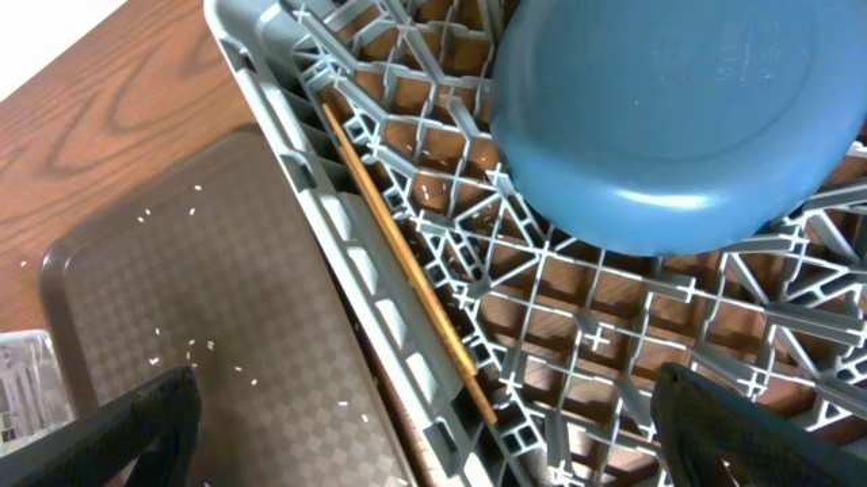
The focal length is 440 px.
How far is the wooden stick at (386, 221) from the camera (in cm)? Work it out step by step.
Real span ~ 27.4 cm
Edges: (324, 106), (495, 421)
Span in pixels = sqrt((495 - 324)**2 + (421 - 106)**2) = 358 px
Depth = focal length * real span / span in pixels = 440 * 27.4 / 358 = 33.7 cm
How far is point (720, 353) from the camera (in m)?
0.270
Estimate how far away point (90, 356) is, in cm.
43.1
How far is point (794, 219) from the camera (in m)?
0.277
